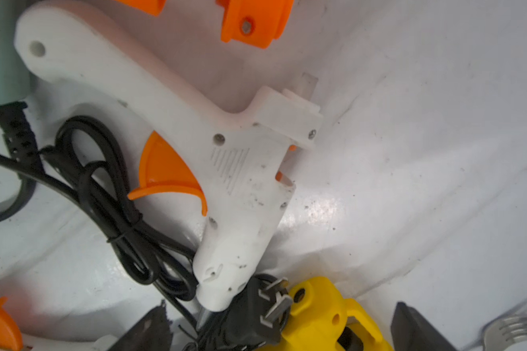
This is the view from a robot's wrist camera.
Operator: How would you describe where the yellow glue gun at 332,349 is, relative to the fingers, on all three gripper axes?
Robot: Right 2.4 cm / down 5.0 cm / forward 2.2 cm.
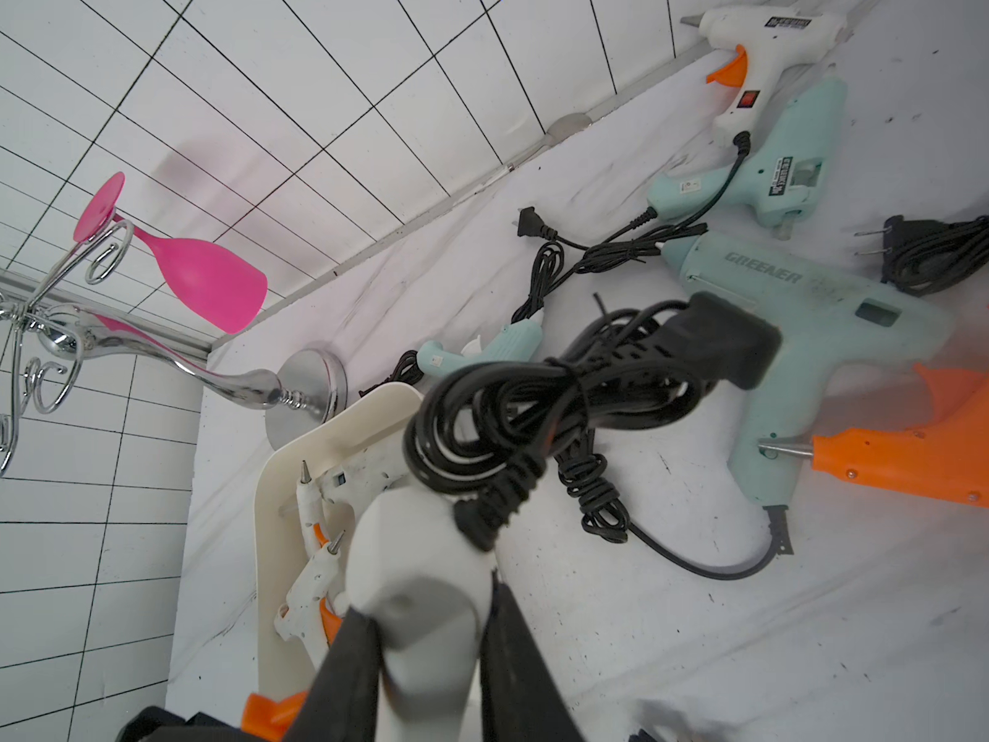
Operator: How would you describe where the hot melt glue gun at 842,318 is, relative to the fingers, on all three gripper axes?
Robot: Right 24.7 cm / up 0.2 cm / forward 17.9 cm.
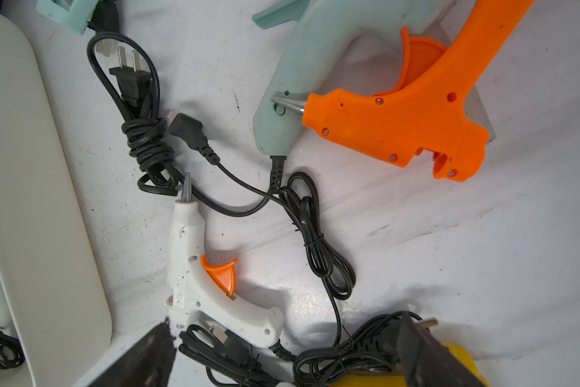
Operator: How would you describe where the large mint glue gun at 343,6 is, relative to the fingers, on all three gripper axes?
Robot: Right 3.1 cm / up 11.5 cm / forward 11.8 cm.
